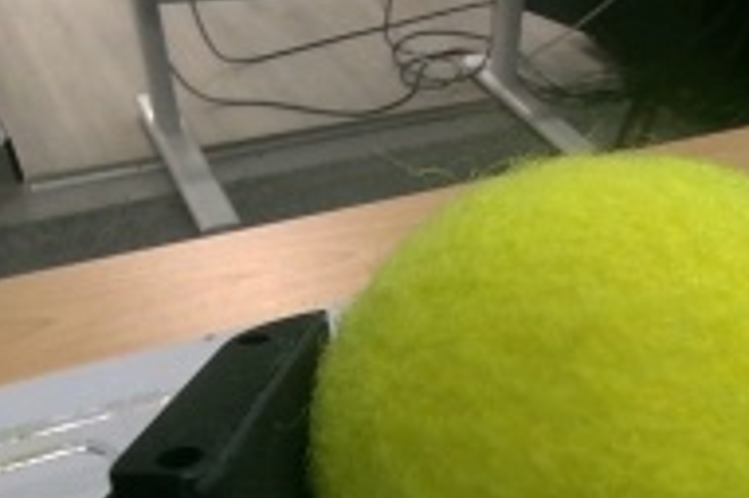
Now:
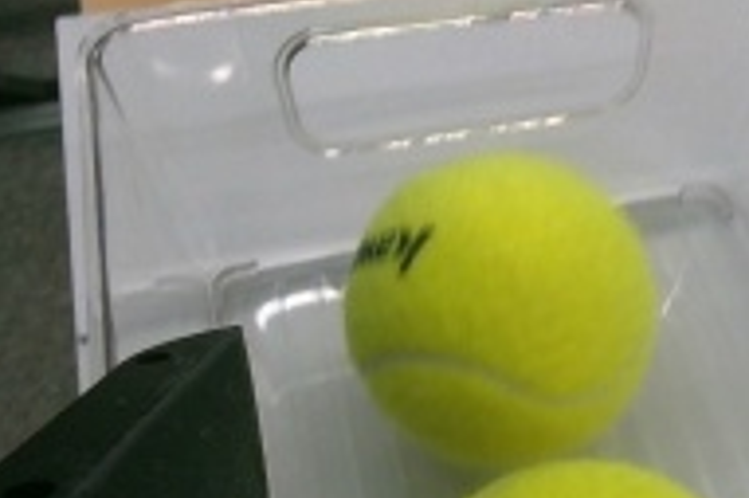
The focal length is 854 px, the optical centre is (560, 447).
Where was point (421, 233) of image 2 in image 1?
out of view
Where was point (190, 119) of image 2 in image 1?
out of view
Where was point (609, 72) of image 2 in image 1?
hidden
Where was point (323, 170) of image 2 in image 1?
out of view
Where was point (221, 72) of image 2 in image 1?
out of view
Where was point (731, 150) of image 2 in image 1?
out of view
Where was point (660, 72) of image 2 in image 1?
hidden
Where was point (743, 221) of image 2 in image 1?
out of view
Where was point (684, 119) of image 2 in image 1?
out of view
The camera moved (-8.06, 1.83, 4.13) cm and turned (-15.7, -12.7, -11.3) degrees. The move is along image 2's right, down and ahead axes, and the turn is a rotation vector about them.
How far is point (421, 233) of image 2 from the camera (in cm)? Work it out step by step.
In image 1: out of view, so can't triangulate
Estimated depth ~ 16.7 cm
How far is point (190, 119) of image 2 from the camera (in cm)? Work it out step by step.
In image 1: out of view, so can't triangulate
Estimated depth ~ 19.1 cm
